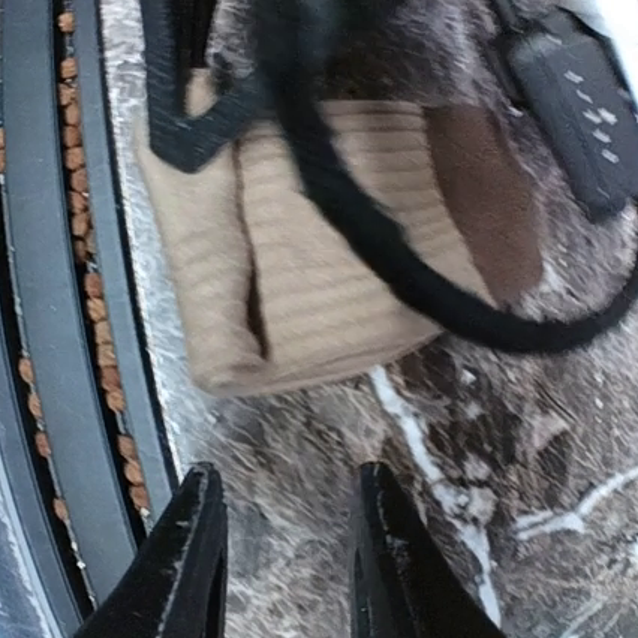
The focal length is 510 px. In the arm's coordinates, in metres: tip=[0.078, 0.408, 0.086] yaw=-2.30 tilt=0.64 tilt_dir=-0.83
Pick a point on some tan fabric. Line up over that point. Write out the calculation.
Tan fabric: at (487, 189)
Going straight down, the gripper lands at: (274, 414)
Offset right in the image: about 0.064 m
Offset up in the image: about 0.068 m
Image right, in the arm's axes = (cos(yaw), sin(yaw)) = (cos(-2.30), sin(-2.30)) = (-0.666, -0.746)
Image up, in the arm's axes = (-sin(yaw), cos(yaw)) = (0.746, -0.666)
Move = offset right * image right + offset up * image up = 0.064 * (-0.666, -0.746) + 0.068 * (0.746, -0.666) = (0.008, -0.093) m
Target = tip + move = (0.078, 0.408) + (0.008, -0.093) = (0.086, 0.315) m
Distance to move = sqrt(0.008^2 + (-0.093)^2) = 0.093 m
Lined up before the move (within 0.02 m)? 0.093 >= 0.02, so no
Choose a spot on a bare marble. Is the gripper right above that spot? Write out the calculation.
Bare marble: at (593, 487)
Going straight down, the gripper lands at: (274, 414)
Offset right in the image: about 0.118 m
Offset up in the image: about -0.034 m
Image right, in the arm's axes = (cos(yaw), sin(yaw)) = (cos(-2.30), sin(-2.30)) = (-0.666, -0.746)
Image up, in the arm's axes = (-sin(yaw), cos(yaw)) = (0.746, -0.666)
Move = offset right * image right + offset up * image up = 0.118 * (-0.666, -0.746) + (-0.034) * (0.746, -0.666) = (-0.104, -0.065) m
Target = tip + move = (0.078, 0.408) + (-0.104, -0.065) = (-0.026, 0.343) m
Distance to move = sqrt((-0.104)^2 + (-0.065)^2) = 0.123 m
Lined up (within 0.02 m)? 0.123 >= 0.02, so no
